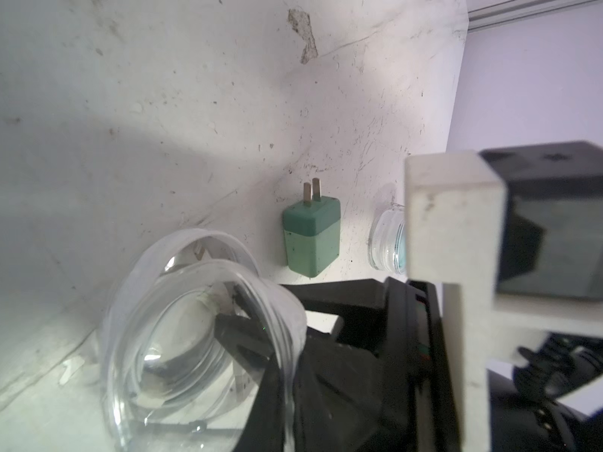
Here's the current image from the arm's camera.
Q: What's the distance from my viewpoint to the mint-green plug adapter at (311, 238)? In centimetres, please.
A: about 16.8 centimetres
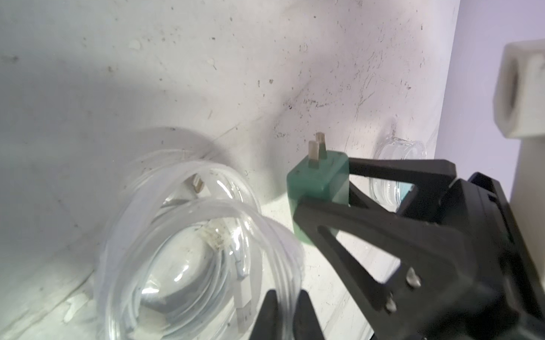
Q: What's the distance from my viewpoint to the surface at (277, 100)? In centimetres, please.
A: about 16.5 centimetres
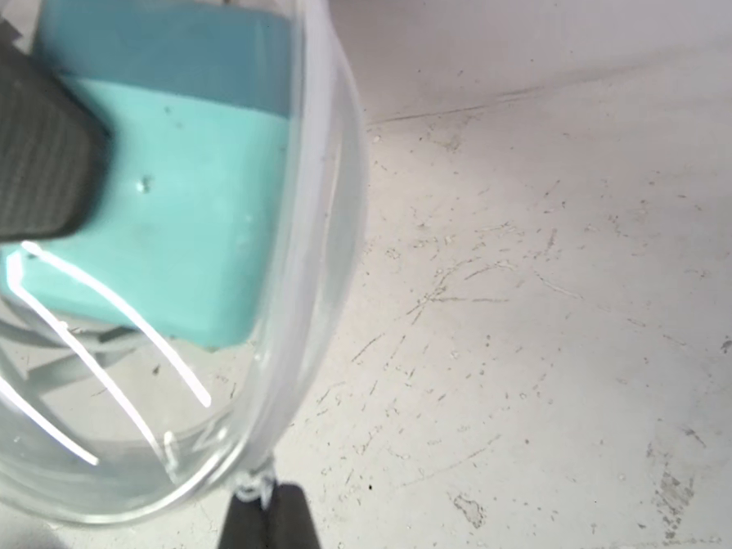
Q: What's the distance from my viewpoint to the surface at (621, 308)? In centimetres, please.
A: about 30.4 centimetres
